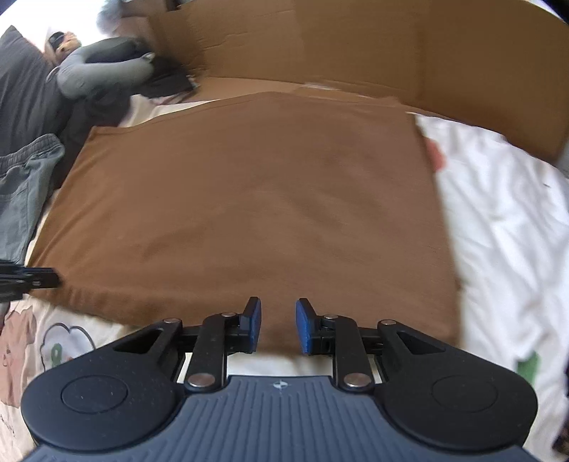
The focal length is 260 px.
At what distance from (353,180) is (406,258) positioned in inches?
3.43

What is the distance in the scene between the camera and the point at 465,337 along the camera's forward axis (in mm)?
156

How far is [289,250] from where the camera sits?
20.8 cm

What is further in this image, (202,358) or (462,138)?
(462,138)

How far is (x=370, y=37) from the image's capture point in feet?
0.871

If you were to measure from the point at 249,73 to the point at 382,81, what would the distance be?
11.43 inches

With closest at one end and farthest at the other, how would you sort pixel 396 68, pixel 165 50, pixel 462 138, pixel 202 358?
pixel 202 358, pixel 462 138, pixel 396 68, pixel 165 50

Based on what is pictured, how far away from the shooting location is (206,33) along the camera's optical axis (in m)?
0.420

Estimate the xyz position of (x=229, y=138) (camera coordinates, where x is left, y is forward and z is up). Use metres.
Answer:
(0.071, 0.295, 0.129)

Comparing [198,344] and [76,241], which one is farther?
[76,241]

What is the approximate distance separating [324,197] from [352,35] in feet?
0.869

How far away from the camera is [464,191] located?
215 millimetres

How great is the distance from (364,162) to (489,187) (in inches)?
5.31

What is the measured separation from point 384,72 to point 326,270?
0.999 ft

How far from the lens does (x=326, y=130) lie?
0.271m

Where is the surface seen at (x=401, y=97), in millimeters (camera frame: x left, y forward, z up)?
(-163, 318, 216)

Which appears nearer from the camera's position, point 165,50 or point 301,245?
point 301,245

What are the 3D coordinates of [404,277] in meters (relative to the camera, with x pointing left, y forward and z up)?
(-0.082, 0.178, -0.023)

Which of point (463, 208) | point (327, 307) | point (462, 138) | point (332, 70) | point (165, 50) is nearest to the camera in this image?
point (327, 307)

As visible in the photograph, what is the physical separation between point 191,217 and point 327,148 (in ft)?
0.497

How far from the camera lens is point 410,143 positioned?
0.230m

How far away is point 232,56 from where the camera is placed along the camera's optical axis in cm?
44.9

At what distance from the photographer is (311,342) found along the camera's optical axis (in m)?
0.093
